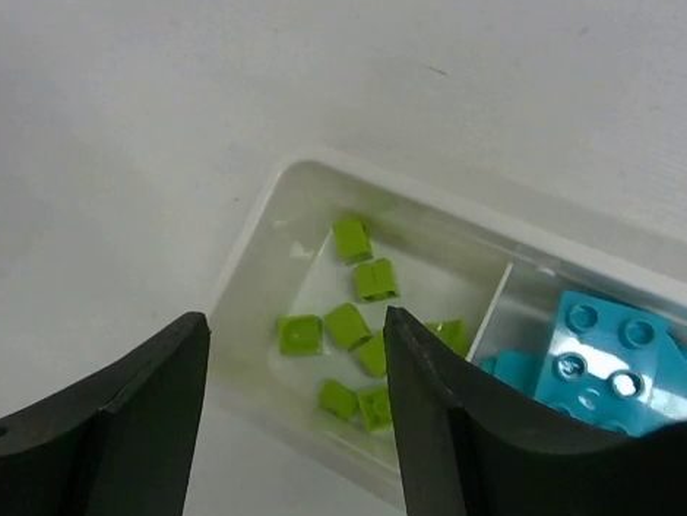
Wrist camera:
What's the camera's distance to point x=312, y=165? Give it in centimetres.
21.2

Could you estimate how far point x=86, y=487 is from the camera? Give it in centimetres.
7.0

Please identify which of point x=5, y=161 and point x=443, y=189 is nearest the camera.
point x=443, y=189

